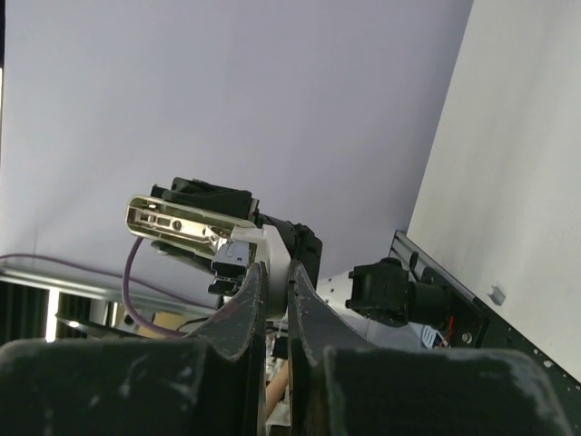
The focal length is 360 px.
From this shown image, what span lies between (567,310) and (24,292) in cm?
290.6

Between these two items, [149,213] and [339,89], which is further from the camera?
[339,89]

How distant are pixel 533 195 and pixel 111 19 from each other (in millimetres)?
827

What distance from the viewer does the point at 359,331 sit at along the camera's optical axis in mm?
881

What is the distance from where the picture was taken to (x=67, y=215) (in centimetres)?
82.8

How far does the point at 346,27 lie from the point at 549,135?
487 mm

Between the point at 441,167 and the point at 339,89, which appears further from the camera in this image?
the point at 339,89

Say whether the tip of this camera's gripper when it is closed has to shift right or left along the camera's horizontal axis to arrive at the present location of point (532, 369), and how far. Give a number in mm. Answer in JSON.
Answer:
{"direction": "right", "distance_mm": 27}

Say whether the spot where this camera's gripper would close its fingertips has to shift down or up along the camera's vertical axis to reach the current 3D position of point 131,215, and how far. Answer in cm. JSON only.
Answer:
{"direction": "up", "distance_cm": 2.4}

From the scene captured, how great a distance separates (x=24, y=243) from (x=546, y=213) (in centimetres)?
103.1

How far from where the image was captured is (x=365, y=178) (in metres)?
0.81

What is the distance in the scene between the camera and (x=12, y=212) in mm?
825

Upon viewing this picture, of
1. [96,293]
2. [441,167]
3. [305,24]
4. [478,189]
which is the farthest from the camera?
[96,293]

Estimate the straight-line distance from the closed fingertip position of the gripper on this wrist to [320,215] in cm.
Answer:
69.1

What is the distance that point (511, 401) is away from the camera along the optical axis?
0.101ft

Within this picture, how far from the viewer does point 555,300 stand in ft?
1.17

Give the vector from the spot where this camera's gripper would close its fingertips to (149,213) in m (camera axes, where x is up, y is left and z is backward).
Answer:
(0.025, 0.094, -0.098)

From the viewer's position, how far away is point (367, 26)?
0.74m

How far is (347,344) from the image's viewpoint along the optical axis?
0.07 m

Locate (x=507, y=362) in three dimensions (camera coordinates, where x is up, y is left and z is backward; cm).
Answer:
(-1.4, -2.1, -3.4)

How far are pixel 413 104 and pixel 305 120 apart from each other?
0.785 ft

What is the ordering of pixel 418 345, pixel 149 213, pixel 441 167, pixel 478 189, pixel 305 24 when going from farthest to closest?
pixel 305 24 > pixel 441 167 > pixel 418 345 > pixel 478 189 > pixel 149 213

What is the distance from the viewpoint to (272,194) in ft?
2.70

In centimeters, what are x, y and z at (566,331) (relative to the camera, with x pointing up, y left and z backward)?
(-10.5, -26.5, -33.7)

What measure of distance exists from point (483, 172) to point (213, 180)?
0.54 meters

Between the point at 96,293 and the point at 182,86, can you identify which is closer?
the point at 182,86

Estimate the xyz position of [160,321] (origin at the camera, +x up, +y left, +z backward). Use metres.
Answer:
(-0.240, 0.312, -0.849)
